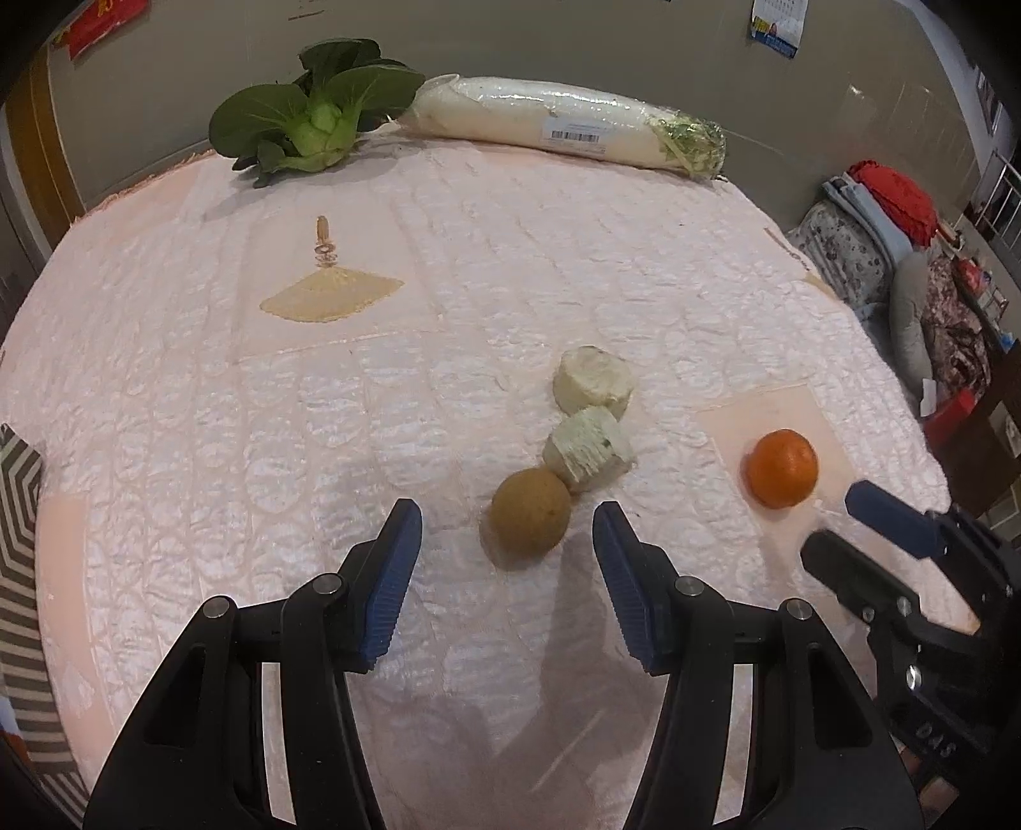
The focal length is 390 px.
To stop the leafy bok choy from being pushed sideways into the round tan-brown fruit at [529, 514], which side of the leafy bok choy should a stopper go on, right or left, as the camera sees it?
Right.
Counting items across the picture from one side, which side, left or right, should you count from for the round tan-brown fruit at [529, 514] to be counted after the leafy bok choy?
Left.
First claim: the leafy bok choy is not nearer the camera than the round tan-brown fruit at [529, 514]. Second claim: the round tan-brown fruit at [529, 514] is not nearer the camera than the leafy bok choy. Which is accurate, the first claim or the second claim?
The first claim.
